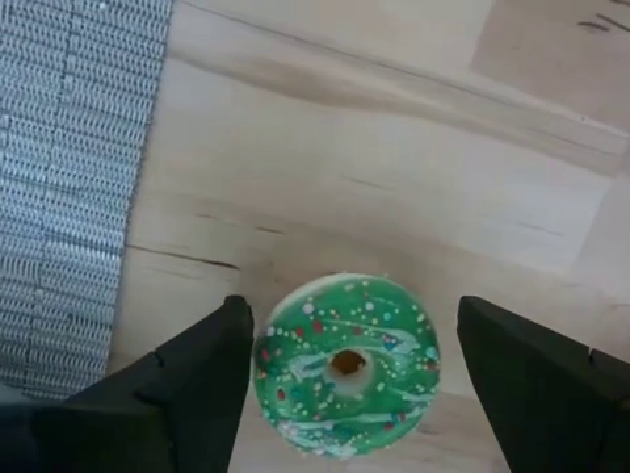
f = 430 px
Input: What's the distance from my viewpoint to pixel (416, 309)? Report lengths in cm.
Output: I'd say 10.4 cm.
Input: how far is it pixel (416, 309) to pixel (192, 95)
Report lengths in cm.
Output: Estimated: 7.5 cm.
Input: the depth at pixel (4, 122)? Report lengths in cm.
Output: Close to 9.8 cm.
